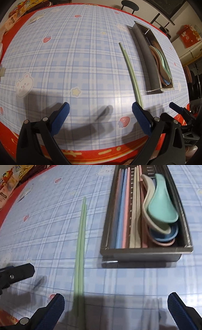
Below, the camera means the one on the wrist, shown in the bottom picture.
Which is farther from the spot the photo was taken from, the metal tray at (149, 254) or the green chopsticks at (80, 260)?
The farther one is the green chopsticks.
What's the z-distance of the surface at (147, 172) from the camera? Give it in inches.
Close to 9 inches.
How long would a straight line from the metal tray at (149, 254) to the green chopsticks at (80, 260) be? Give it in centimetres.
It comes to 11 centimetres.
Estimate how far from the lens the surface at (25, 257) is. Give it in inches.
Approximately 10 inches.
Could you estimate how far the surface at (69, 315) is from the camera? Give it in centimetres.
Close to 16 centimetres.
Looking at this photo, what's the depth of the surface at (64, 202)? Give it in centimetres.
The depth is 29 centimetres.
